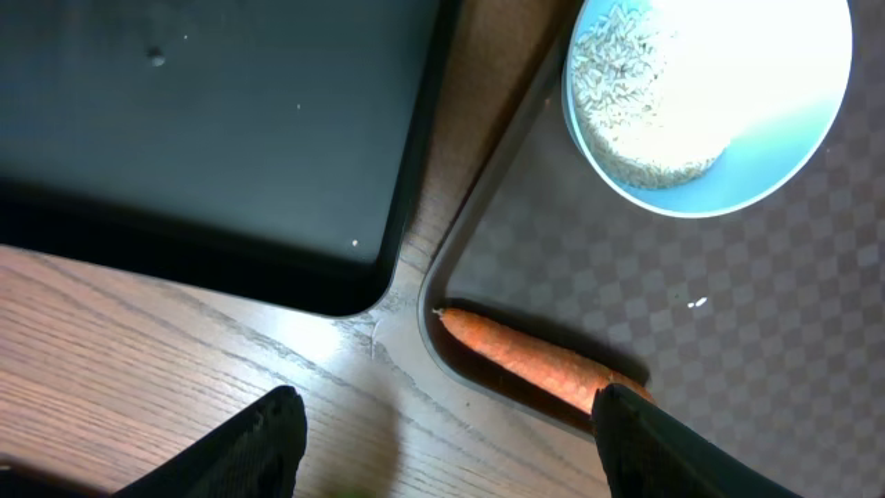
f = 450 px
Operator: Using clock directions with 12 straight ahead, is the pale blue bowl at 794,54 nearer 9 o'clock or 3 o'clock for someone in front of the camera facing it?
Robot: 9 o'clock
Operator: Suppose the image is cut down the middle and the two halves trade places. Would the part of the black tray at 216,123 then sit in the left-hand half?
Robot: no
